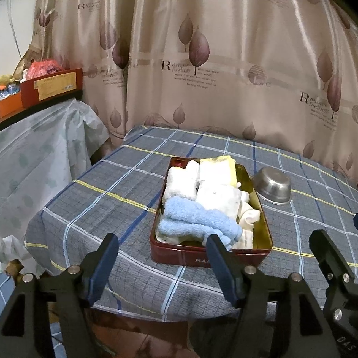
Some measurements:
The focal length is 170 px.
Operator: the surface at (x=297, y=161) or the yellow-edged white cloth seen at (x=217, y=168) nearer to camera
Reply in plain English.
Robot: In the depth comparison of the surface at (x=297, y=161) and the yellow-edged white cloth seen at (x=217, y=168), the closer one is the yellow-edged white cloth seen at (x=217, y=168).
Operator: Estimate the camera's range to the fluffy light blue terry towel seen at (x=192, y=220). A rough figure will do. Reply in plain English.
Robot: From the viewpoint of this photo, the fluffy light blue terry towel seen at (x=192, y=220) is 8 inches away.
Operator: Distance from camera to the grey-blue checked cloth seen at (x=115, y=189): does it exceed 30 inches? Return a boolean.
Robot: false
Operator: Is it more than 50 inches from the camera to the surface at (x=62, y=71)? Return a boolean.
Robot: false
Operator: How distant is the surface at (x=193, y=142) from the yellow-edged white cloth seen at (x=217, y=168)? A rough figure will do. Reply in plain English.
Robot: The Euclidean distance from the yellow-edged white cloth seen at (x=217, y=168) to the surface at (x=193, y=142) measures 11 inches.
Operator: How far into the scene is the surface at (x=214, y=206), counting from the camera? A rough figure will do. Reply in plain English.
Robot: The surface at (x=214, y=206) appears at a camera distance of 10 inches.
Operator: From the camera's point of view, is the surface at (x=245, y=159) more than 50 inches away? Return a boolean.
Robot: false
